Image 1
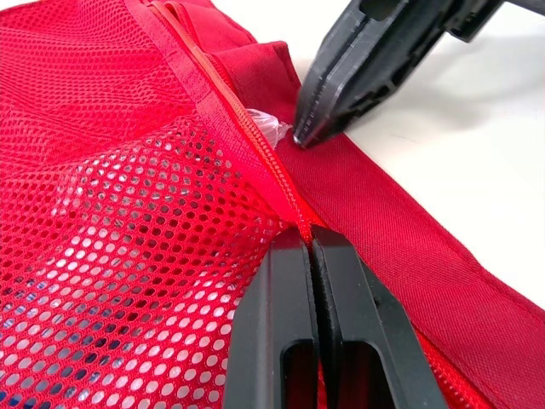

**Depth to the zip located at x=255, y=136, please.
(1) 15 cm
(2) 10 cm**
(2) 10 cm

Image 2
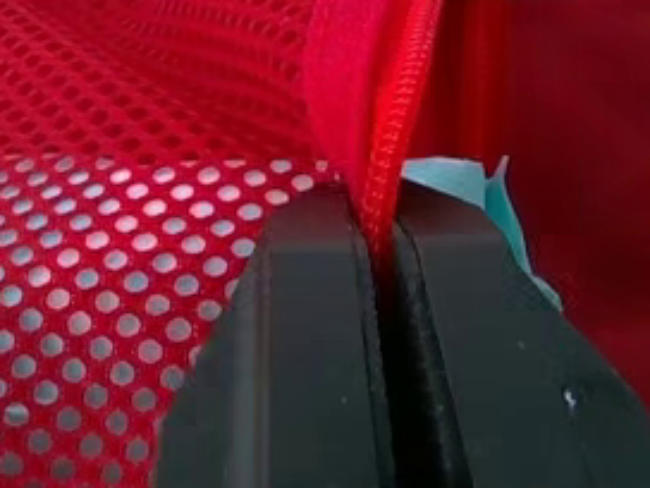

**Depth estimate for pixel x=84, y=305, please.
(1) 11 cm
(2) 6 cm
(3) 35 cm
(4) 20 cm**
(1) 11 cm

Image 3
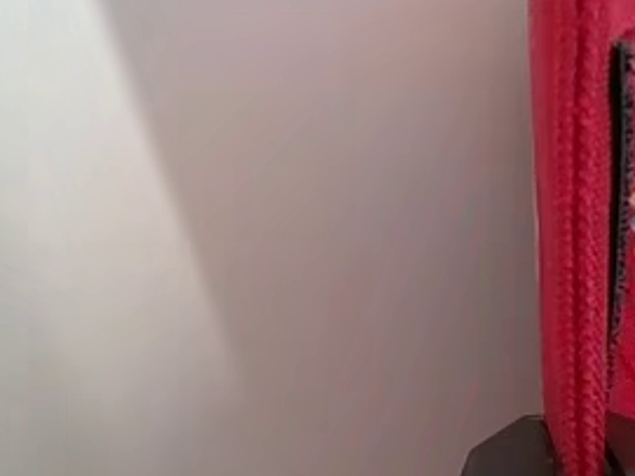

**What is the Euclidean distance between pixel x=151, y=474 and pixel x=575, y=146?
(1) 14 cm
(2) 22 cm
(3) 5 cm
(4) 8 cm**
(3) 5 cm

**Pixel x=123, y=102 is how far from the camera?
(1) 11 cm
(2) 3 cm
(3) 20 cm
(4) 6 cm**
(1) 11 cm

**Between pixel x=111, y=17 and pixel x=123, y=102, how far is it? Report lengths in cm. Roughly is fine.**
1 cm

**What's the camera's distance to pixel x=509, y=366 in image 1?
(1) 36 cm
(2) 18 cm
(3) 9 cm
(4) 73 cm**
(3) 9 cm

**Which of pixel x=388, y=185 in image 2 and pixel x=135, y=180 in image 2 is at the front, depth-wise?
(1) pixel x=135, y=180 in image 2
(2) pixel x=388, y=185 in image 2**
(2) pixel x=388, y=185 in image 2

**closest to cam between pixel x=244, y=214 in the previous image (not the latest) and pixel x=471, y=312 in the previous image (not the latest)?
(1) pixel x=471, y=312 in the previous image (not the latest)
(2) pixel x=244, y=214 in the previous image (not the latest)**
(1) pixel x=471, y=312 in the previous image (not the latest)

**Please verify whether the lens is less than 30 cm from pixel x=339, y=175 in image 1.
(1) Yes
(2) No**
(1) Yes

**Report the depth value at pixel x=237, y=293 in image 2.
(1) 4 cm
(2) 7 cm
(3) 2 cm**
(2) 7 cm

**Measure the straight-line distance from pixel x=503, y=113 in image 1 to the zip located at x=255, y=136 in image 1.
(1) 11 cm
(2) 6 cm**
(1) 11 cm

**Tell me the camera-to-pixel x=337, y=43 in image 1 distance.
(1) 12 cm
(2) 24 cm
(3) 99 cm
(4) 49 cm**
(1) 12 cm

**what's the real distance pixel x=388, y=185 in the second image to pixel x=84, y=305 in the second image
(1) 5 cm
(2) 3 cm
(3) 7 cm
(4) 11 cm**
(1) 5 cm

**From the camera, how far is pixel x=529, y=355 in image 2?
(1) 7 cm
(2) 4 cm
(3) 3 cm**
(1) 7 cm

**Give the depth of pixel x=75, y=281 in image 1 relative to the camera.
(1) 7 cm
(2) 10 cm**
(2) 10 cm

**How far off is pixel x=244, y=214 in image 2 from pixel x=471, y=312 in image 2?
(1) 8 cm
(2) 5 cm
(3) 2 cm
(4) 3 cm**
(2) 5 cm

